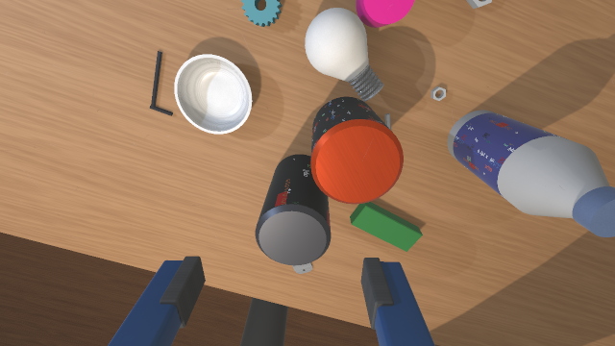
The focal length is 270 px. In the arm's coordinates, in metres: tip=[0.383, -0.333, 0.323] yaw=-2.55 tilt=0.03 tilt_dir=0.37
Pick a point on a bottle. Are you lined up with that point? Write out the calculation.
Bottle: at (535, 169)
Going straight down, the gripper lands at: (304, 124)
Error right in the image: about 0.175 m
Error up in the image: about 0.002 m
Image right, in the arm's axes = (cos(yaw), sin(yaw)) = (cos(-2.55), sin(-2.55)) = (-0.830, -0.558)
Image up, in the arm's axes = (-sin(yaw), cos(yaw)) = (0.558, -0.830)
Move = error right * image right + error up * image up = 0.175 * (-0.830, -0.558) + 0.002 * (0.558, -0.830) = (-0.144, -0.099) m
New position = tip + move = (0.383, -0.333) + (-0.144, -0.099) = (0.239, -0.432) m
Length of the move = sqrt((-0.144)^2 + (-0.099)^2) = 0.175 m
Lined up (within 0.02 m)? 0.175 >= 0.02, so no
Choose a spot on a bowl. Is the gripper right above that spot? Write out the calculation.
Bowl: at (212, 93)
Going straight down, the gripper lands at: (304, 124)
Error right in the image: about -0.101 m
Error up in the image: about 0.034 m
Image right, in the arm's axes = (cos(yaw), sin(yaw)) = (cos(-2.55), sin(-2.55)) = (-0.830, -0.558)
Image up, in the arm's axes = (-sin(yaw), cos(yaw)) = (0.558, -0.830)
Move = error right * image right + error up * image up = -0.101 * (-0.830, -0.558) + 0.034 * (0.558, -0.830) = (0.103, 0.028) m
New position = tip + move = (0.383, -0.333) + (0.103, 0.028) = (0.486, -0.305) m
Length of the move = sqrt(0.103^2 + 0.028^2) = 0.107 m
Lined up (within 0.02 m)? 0.107 >= 0.02, so no
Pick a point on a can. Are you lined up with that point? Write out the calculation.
Can: at (354, 152)
Going straight down, the gripper lands at: (304, 124)
Error right in the image: about 0.043 m
Error up in the image: about 0.008 m (measured in the arm's xy plane; from this camera angle, the point appears below the landing spot)
Image right, in the arm's axes = (cos(yaw), sin(yaw)) = (cos(-2.55), sin(-2.55)) = (-0.830, -0.558)
Image up, in the arm's axes = (-sin(yaw), cos(yaw)) = (0.558, -0.830)
Move = error right * image right + error up * image up = 0.043 * (-0.830, -0.558) + 0.008 * (0.558, -0.830) = (-0.031, -0.031) m
New position = tip + move = (0.383, -0.333) + (-0.031, -0.031) = (0.352, -0.364) m
Length of the move = sqrt((-0.031)^2 + (-0.031)^2) = 0.044 m
Lined up (within 0.02 m)? 0.044 >= 0.02, so no
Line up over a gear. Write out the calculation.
Gear: at (261, 15)
Going straight down, the gripper lands at: (304, 124)
Error right in the image: about -0.040 m
Error up in the image: about 0.107 m
Image right, in the arm's axes = (cos(yaw), sin(yaw)) = (cos(-2.55), sin(-2.55)) = (-0.830, -0.558)
Image up, in the arm's axes = (-sin(yaw), cos(yaw)) = (0.558, -0.830)
Move = error right * image right + error up * image up = -0.040 * (-0.830, -0.558) + 0.107 * (0.558, -0.830) = (0.093, -0.066) m
New position = tip + move = (0.383, -0.333) + (0.093, -0.066) = (0.476, -0.399) m
Length of the move = sqrt(0.093^2 + (-0.066)^2) = 0.114 m
Lined up to begin with (within 0.02 m)? 0.114 >= 0.02, so no
